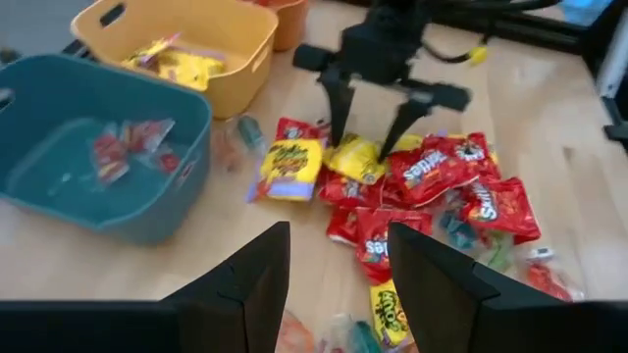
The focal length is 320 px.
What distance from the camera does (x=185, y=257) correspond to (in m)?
0.29

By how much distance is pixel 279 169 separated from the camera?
333 millimetres

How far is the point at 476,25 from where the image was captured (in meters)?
0.57

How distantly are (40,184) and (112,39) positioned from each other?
0.622ft

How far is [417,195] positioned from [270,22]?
27.2 cm

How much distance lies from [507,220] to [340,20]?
16.64 inches

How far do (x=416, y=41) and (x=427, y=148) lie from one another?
0.375 feet

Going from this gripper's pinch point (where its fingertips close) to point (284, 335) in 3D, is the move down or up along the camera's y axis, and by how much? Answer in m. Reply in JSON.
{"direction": "down", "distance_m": 0.111}

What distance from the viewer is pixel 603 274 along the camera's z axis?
32.6cm

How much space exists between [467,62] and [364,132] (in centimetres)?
25.7

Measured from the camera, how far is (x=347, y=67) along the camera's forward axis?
290mm

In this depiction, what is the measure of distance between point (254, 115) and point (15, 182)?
251mm

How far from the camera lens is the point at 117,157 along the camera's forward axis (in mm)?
322

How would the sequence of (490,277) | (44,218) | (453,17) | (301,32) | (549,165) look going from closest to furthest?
(490,277) < (44,218) < (549,165) < (301,32) < (453,17)

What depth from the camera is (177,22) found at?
421 mm

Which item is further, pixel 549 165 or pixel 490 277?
pixel 549 165

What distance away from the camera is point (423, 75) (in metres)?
0.49

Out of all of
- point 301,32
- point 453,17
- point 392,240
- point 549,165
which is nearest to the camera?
point 392,240

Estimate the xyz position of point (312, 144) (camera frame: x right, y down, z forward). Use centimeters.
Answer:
(-0.5, -3.9, 35.1)

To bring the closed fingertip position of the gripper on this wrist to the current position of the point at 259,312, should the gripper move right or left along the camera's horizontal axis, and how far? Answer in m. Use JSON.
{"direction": "left", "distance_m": 0.022}

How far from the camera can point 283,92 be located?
0.43m

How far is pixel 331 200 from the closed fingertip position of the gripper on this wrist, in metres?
0.21

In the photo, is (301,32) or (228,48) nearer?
(228,48)

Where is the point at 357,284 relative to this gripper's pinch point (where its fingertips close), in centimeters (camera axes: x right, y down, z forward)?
(2.8, 7.8, 18.4)

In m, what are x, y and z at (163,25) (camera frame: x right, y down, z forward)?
(-0.206, -0.208, 0.423)

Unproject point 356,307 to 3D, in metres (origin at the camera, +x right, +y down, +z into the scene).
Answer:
(0.036, 0.114, 0.282)
